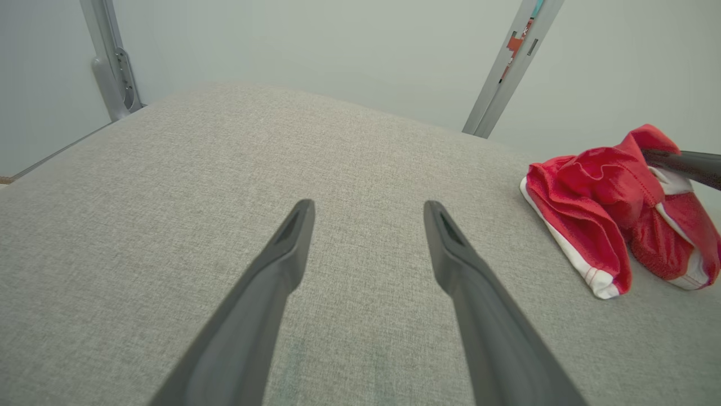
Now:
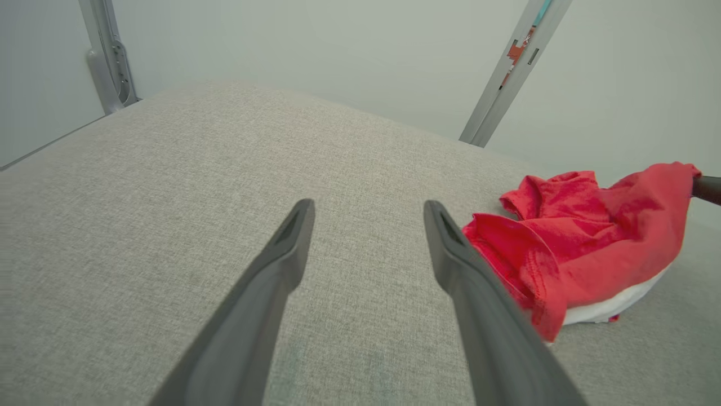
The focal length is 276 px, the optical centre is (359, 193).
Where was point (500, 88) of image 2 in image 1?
[500, 81]
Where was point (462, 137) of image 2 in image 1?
[465, 129]
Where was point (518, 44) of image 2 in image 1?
[517, 35]
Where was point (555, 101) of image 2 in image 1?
[556, 91]
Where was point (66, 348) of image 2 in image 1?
[101, 335]
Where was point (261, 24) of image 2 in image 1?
[262, 26]
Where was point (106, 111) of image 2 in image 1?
[112, 118]
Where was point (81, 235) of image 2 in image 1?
[108, 231]
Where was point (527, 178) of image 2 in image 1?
[532, 166]
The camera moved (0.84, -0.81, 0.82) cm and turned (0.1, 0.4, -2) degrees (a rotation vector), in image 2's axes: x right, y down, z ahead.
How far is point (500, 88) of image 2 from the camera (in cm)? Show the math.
In image 1: (500, 81)
Lens distortion: small
With the camera's turn undone = (500, 81) rotated by (-0.1, -0.4, 2) degrees = (501, 87)
Parallax in x = 501 - 500 = 1 px, too small to triangulate
Depth by eye ~ 64.8 cm
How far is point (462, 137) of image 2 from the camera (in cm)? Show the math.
In image 1: (465, 129)
Lens distortion: small
With the camera's turn undone = (465, 129) rotated by (-0.1, -0.4, 2) degrees = (465, 133)
Parallax in y = 133 - 137 = -4 px, too small to triangulate
Depth by eye ~ 73.0 cm
